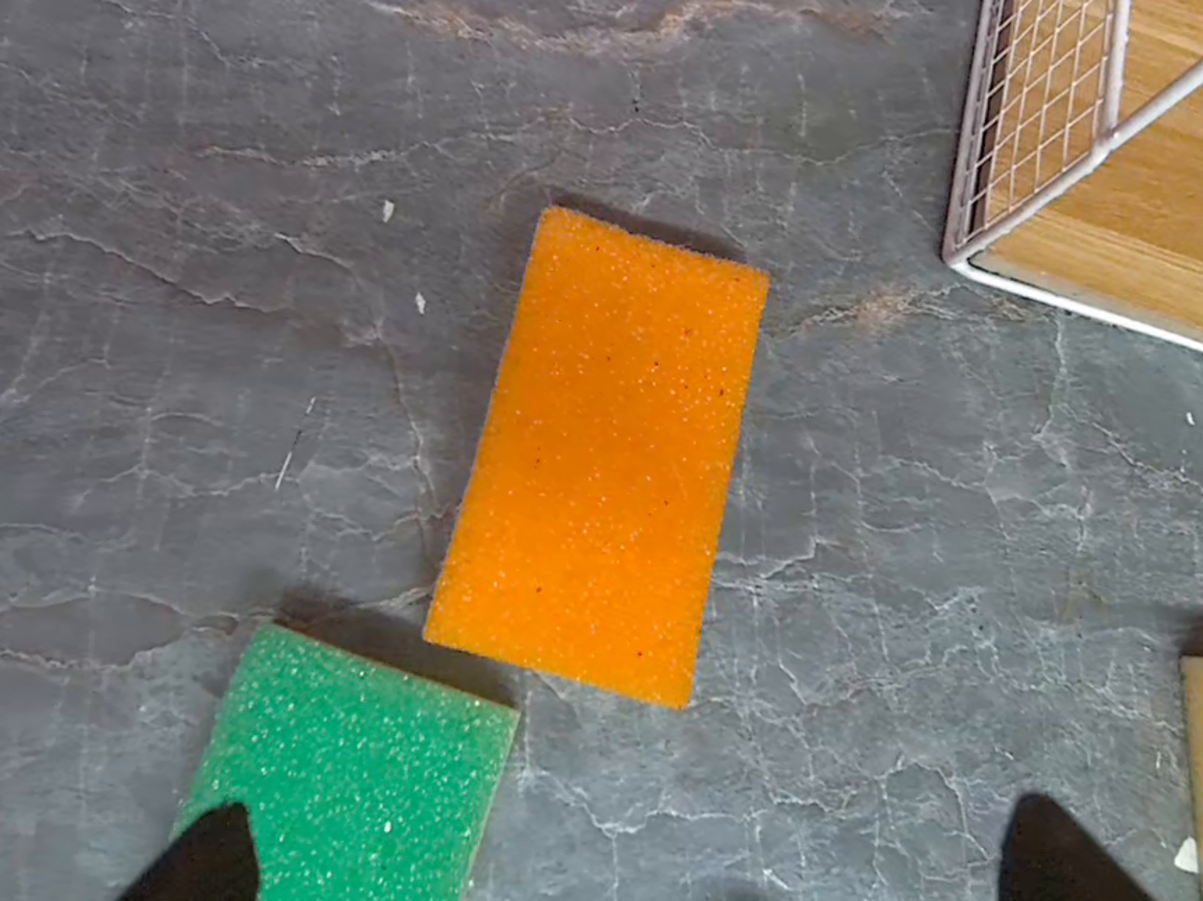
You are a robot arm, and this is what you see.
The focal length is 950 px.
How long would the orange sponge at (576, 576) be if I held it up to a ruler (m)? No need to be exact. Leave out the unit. 0.11
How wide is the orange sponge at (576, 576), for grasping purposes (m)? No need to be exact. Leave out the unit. 0.07
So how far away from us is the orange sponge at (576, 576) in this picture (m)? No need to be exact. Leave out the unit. 0.25
